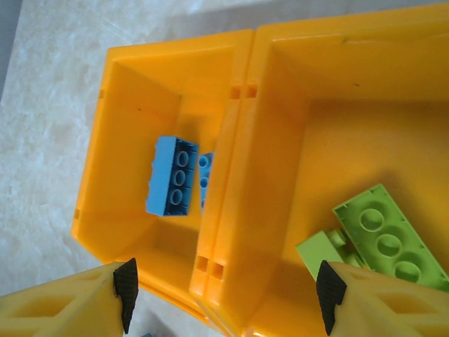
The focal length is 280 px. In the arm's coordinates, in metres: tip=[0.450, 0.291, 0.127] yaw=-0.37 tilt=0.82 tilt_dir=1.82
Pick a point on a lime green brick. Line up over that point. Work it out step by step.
Lime green brick: at (382, 235)
Spot straight below the gripper: (296, 253)
Error right in the image ≈ 0.044 m
Error up in the image ≈ 0.011 m
Image right, in the arm's axes = (cos(yaw), sin(yaw)) = (cos(-0.37), sin(-0.37)) = (0.932, -0.362)
Image up, in the arm's axes = (-sin(yaw), cos(yaw)) = (0.362, 0.932)
Move = error right · image right + error up · image up = 0.044 · (0.932, -0.362) + 0.011 · (0.362, 0.932) = (0.045, -0.006) m
New position = tip + move = (0.450, 0.291) + (0.045, -0.006) = (0.495, 0.285) m
Distance to move = √(0.045² + (-0.006)²) = 0.045 m
Lined up before the move (within 0.02 m)? 0.045 ≥ 0.02, so no
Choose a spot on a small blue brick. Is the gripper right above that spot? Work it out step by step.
Small blue brick: at (175, 158)
Spot straight below the gripper: (296, 253)
Error right in the image ≈ -0.097 m
Error up in the image ≈ 0.070 m
Image right, in the arm's axes = (cos(yaw), sin(yaw)) = (cos(-0.37), sin(-0.37)) = (0.932, -0.362)
Image up, in the arm's axes = (-sin(yaw), cos(yaw)) = (0.362, 0.932)
Move = error right · image right + error up · image up = -0.097 · (0.932, -0.362) + 0.070 · (0.362, 0.932) = (-0.065, 0.100) m
New position = tip + move = (0.450, 0.291) + (-0.065, 0.100) = (0.385, 0.391) m
Distance to move = √((-0.065)² + 0.100²) = 0.119 m
Lined up (within 0.02 m)? 0.119 ≥ 0.02, so no
